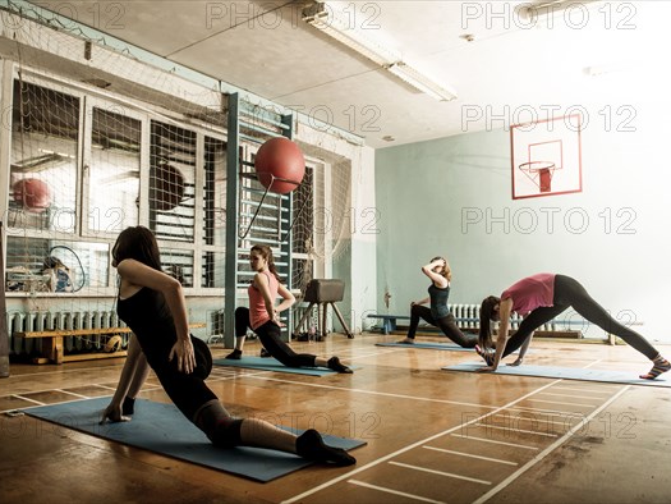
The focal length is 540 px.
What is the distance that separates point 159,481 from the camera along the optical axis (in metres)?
1.73

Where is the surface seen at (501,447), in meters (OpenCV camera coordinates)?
(0.66, 0.78, 2.14)

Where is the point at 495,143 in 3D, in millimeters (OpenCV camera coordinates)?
(2459, -1662, 8263)

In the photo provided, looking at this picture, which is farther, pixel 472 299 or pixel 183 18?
pixel 472 299

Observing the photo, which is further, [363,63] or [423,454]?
[363,63]

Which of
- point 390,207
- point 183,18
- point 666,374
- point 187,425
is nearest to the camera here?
point 187,425

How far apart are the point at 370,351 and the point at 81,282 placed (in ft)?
10.2

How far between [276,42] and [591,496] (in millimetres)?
5090

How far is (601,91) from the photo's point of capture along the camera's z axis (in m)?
6.99

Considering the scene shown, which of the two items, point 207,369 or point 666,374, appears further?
point 666,374

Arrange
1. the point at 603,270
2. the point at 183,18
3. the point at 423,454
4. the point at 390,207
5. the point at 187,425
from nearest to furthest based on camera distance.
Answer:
the point at 423,454 < the point at 187,425 < the point at 183,18 < the point at 603,270 < the point at 390,207

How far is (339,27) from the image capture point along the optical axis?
16.8 feet

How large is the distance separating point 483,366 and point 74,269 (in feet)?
13.5

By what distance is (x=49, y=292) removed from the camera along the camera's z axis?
511 cm

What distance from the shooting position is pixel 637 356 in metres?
5.46

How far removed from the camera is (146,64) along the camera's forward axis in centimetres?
565

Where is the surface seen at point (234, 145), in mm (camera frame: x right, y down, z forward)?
(-1188, -1255, 6287)

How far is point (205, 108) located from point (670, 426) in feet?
18.2

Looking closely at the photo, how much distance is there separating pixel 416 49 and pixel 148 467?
16.8ft

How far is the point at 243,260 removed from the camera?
6651 mm

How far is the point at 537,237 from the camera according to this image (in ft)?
25.9

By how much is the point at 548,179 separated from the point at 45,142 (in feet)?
21.3

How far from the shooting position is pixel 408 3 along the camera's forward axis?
4.85m
